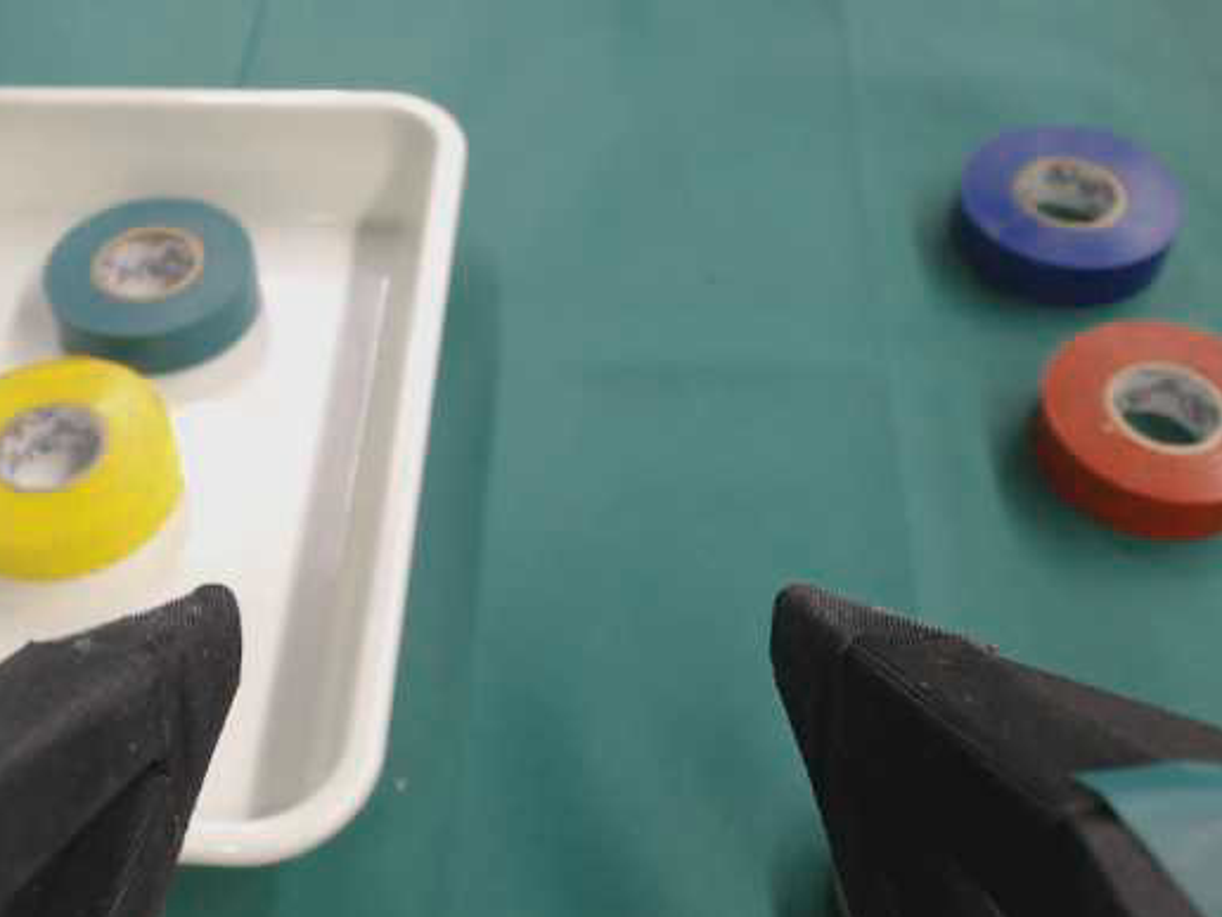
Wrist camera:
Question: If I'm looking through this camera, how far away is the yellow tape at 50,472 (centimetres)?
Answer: 46.7 centimetres.

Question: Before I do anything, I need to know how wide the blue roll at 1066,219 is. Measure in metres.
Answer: 0.072 metres.

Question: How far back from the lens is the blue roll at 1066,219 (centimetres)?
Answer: 52.7 centimetres.

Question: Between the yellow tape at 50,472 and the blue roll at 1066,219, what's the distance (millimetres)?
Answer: 356 millimetres.

